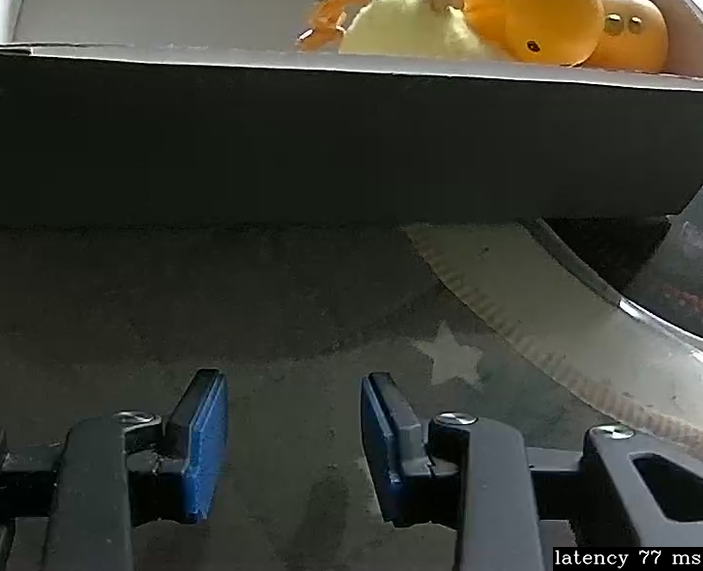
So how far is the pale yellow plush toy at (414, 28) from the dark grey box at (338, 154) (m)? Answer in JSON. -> {"estimate_m": 0.057}
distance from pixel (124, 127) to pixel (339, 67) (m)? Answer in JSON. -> {"estimate_m": 0.060}
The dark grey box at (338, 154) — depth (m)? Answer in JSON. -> {"estimate_m": 0.208}
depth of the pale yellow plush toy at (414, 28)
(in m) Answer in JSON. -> {"estimate_m": 0.228}
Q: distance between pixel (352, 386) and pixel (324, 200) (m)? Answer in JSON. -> {"estimate_m": 0.060}
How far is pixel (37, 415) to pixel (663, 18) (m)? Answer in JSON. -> {"estimate_m": 0.284}
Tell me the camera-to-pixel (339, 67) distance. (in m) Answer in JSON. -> {"estimate_m": 0.179}
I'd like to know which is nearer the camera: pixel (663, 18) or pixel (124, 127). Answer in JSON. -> {"estimate": "pixel (124, 127)"}
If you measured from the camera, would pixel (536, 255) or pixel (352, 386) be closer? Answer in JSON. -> {"estimate": "pixel (352, 386)"}
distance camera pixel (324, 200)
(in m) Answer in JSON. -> {"estimate_m": 0.226}
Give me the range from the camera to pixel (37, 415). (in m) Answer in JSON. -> {"estimate_m": 0.178}
